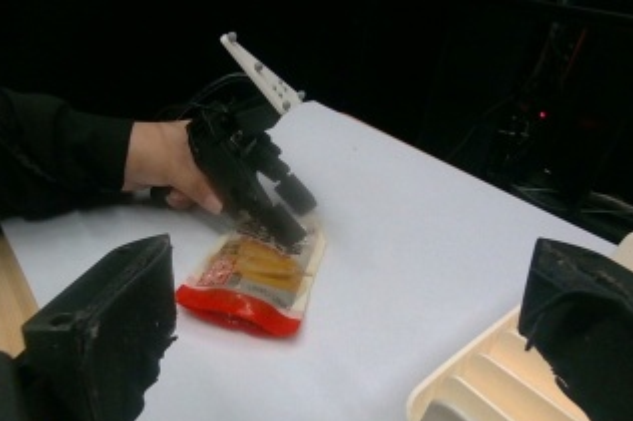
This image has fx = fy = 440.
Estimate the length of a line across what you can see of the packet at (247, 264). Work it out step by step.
True span ~ 8.7 cm
Endpoints: (211, 253), (310, 285)
Span in pixels = sqrt((310 - 211)**2 + (285 - 253)**2) = 104 px
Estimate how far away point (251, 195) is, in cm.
35.1
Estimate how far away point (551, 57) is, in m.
1.655
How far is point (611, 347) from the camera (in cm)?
7.1
